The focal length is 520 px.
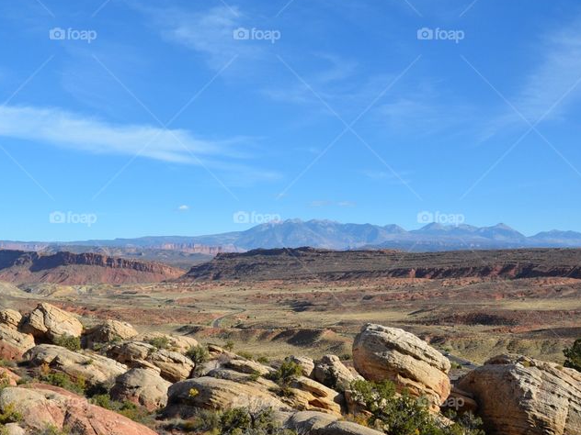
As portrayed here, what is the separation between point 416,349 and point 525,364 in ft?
14.7

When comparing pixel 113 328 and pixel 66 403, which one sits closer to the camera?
pixel 66 403

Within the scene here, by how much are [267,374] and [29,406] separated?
11496mm

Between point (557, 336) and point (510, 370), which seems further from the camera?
point (557, 336)

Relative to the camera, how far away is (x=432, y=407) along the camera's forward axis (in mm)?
22748

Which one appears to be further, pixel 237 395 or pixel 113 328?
pixel 113 328

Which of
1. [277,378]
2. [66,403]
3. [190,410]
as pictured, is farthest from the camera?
[277,378]

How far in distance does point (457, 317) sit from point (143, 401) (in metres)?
57.1

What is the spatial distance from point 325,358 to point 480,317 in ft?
157

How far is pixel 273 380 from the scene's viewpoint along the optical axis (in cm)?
2349

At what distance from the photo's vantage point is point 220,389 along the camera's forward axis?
66.6 feet

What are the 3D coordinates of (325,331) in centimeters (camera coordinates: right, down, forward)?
(373, 1252, 5714)

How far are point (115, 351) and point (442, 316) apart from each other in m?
54.7

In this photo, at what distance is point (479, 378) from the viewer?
23494 millimetres

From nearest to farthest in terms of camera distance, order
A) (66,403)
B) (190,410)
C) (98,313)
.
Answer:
(66,403)
(190,410)
(98,313)

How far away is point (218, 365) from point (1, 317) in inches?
665

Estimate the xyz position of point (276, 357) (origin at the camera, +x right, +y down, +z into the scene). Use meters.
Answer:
(-1.35, 12.71, 46.91)

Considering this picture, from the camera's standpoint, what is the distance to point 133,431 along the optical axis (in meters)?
15.0

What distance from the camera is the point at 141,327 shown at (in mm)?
67693

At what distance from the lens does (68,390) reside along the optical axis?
65.8 ft

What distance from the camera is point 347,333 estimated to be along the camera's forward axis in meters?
59.3

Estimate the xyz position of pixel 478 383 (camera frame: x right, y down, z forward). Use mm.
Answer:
(8092, 7253, 23418)

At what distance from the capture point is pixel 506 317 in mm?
66947
